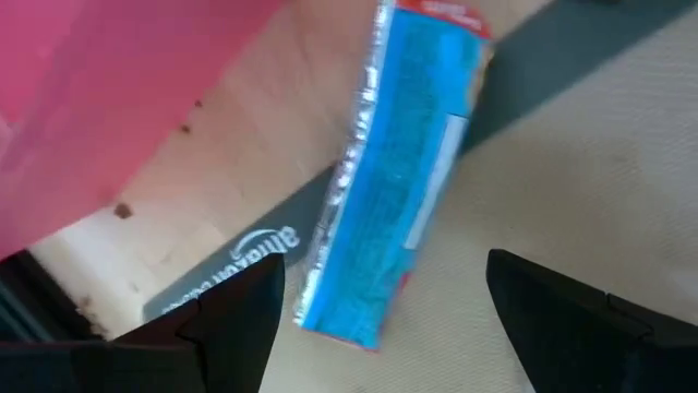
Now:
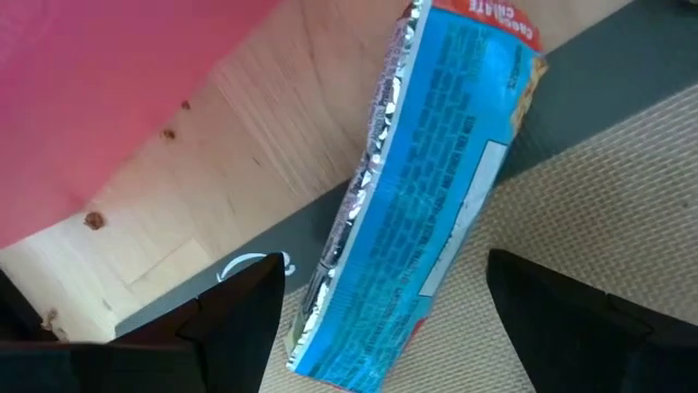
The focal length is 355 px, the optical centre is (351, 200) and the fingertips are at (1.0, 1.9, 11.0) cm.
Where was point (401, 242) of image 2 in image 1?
[384, 204]
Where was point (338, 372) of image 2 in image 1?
[340, 324]
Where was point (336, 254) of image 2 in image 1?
[331, 218]
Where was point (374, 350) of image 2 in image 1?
[369, 300]
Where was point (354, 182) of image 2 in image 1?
[344, 157]
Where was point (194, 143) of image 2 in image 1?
[207, 136]
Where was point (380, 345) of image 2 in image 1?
[373, 295]
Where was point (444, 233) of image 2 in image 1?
[419, 193]
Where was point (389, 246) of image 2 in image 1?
[374, 207]
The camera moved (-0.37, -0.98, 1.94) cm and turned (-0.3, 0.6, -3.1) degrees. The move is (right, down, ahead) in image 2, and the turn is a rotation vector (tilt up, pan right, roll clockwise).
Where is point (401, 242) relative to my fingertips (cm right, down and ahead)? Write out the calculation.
Same point in image 1: (384, 204)
Lens distortion: small
Corrected for the turn = (384, 204) rotated by (0.3, -0.6, 3.1) degrees = (380, 204)
Disparity in y = 204 - 242 = -38 px
Pixels from centre = 204 - 200 = 4 px
Depth = (focal length * move down - pixels from centre * move ahead) / disparity = (355 * (-0.98) - 4 * 1.94) / (-38) = (-347.9 - 7.76) / (-38) = -355.66 / (-38) = 9.4 cm
Right of the camera = (x - centre x) * depth / focal length = (401 - 351) * 9.4 / 355 = 1.3 cm
Down from the camera = (y - centre y) * depth / focal length = (242 - 200) * 9.4 / 355 = 1.1 cm
From the fingertips = (right, down, depth) - fingertips = (1.3, 1.1, 9.4) - (1.0, 1.9, 11.0) = (0.3, -0.8, -1.6) cm
Between the fingers? maybe
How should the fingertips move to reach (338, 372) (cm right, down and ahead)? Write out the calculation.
Same point in image 1: (340, 324)
Lens distortion: small
Corrected for the turn = (340, 324) rotated by (0.3, -0.6, 3.1) degrees = (330, 321)
Disparity in y = 321 - 372 = -51 px
Pixels from centre = 321 - 200 = 121 px
Depth = (focal length * move down - pixels from centre * move ahead) / disparity = (355 * (-0.98) - 121 * 1.94) / (-51) = (-347.9 - 234.74) / (-51) = -582.64 / (-51) = 11.4 cm
Right of the camera = (x - centre x) * depth / focal length = (338 - 351) * 11.4 / 355 = -0.4 cm
Down from the camera = (y - centre y) * depth / focal length = (372 - 200) * 11.4 / 355 = 5.5 cm
From the fingertips = (right, down, depth) - fingertips = (-0.4, 5.5, 11.4) - (1.0, 1.9, 11.0) = (-1.4, 3.6, 0.4) cm
Between the fingers? no
